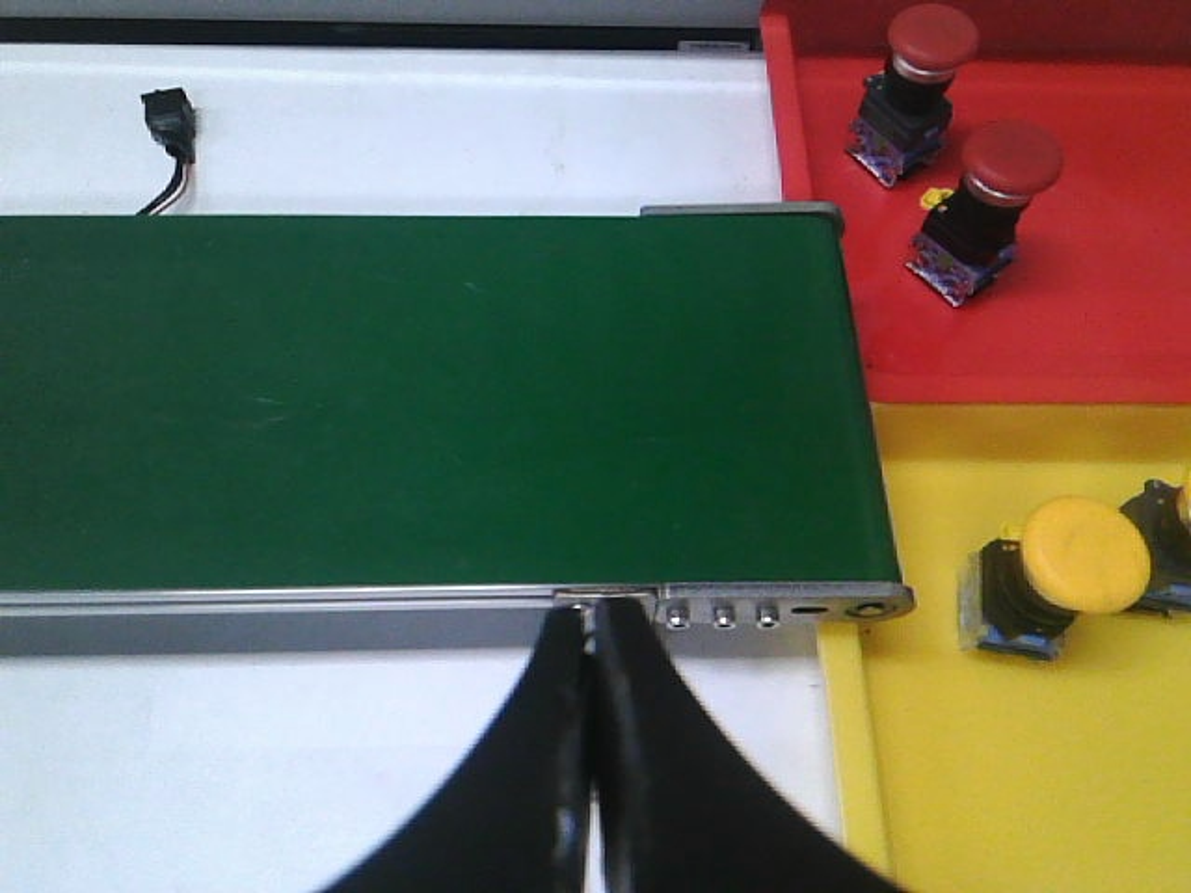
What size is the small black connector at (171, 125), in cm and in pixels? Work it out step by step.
True span ≈ 3.6 cm
Edge pixels: (166, 90), (177, 158)
Apparent span = √((177 − 166)² + (158 − 90)²) = 69 px
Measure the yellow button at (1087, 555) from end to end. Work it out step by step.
True span ≈ 3.7 cm
Edge pixels: (1022, 555), (1149, 555)
Apparent span = 1149 − 1022 = 127 px
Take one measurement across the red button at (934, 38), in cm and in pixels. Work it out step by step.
True span ≈ 3.6 cm
Edge pixels: (888, 38), (977, 38)
Apparent span = 977 − 888 = 89 px
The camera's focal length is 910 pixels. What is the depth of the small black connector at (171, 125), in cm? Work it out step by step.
Distance = focal length × true span ÷ apparent span = 910 × 3.6 ÷ 69 = 47.5 cm
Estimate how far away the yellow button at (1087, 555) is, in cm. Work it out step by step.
Distance = focal length × true span ÷ apparent span = 910 × 3.7 ÷ 127 = 26.5 cm
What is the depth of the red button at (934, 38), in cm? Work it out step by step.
Distance = focal length × true span ÷ apparent span = 910 × 3.6 ÷ 89 = 36.8 cm
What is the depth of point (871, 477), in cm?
30.5
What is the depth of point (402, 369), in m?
0.321
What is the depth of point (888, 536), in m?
0.295
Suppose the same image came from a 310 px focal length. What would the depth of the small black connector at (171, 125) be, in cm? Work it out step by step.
Distance = focal length × true span ÷ apparent span = 310 × 3.6 ÷ 69 = 16.2 cm
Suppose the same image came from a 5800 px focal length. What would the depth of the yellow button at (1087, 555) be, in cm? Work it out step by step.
Distance = focal length × true span ÷ apparent span = 5800 × 3.7 ÷ 127 = 169.0 cm
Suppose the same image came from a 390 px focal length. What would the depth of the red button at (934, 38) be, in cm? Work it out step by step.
Distance = focal length × true span ÷ apparent span = 390 × 3.6 ÷ 89 = 15.8 cm
